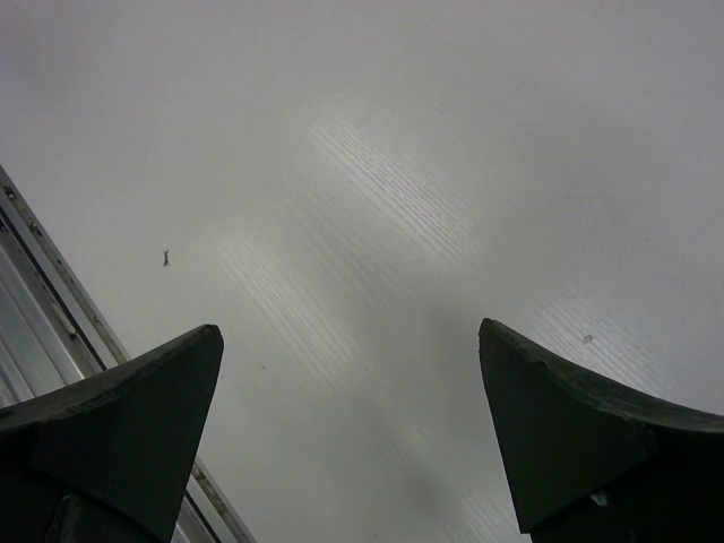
### Quick one: the point at x=589, y=163 or the point at x=97, y=169, which is farther out from the camera?
a. the point at x=589, y=163
b. the point at x=97, y=169
b

### Need the farther of the point at x=524, y=344 and the point at x=223, y=222 from the camera.
a. the point at x=223, y=222
b. the point at x=524, y=344
a

### Camera-wise, the point at x=188, y=257 or the point at x=487, y=208, which is closer?
a. the point at x=188, y=257
b. the point at x=487, y=208
b

### Depth reading at the point at x=515, y=28?
a. 53.7 inches
b. 31.7 inches
c. 11.0 inches
d. 18.7 inches
c

### In three-dimensional space, how far apart are the point at x=524, y=344 and the point at x=97, y=169?
a. 43.2 inches
b. 25.3 inches
c. 14.8 inches
c

